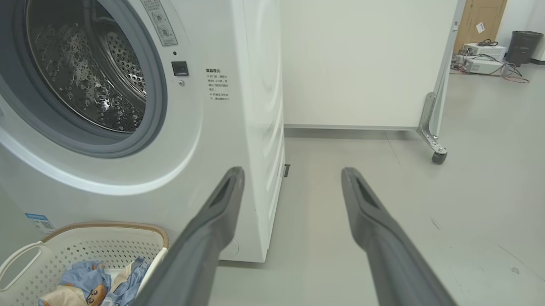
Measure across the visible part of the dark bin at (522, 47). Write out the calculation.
Real span ≈ 21.8 cm
Edge pixels: (509, 44), (533, 51)
Span in pixels = √((533 − 509)² + (51 − 44)²) = 25 px
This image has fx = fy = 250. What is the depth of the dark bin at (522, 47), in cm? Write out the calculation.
Distance = focal length × real span / span in pixels = 250 × 21.8 / 25 = 218.0 cm
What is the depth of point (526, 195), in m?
0.763
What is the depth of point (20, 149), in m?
0.475
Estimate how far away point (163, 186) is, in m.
0.463
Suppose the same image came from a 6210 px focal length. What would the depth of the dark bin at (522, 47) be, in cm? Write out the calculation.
Distance = focal length × real span / span in pixels = 6210 × 21.8 / 25 = 5415.1 cm
